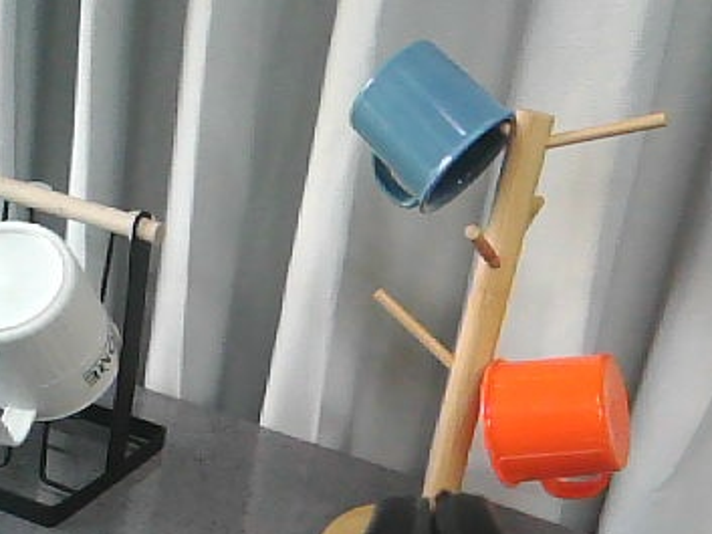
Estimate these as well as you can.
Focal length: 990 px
Question: Can you tell whether the cup at (428, 121) is broader than 14 cm? (yes/no)
Answer: no

Question: Give me the range from the camera to the cup at (428, 121). In centimetres, please. Reply in plain English.
Answer: 52.8 cm or so.

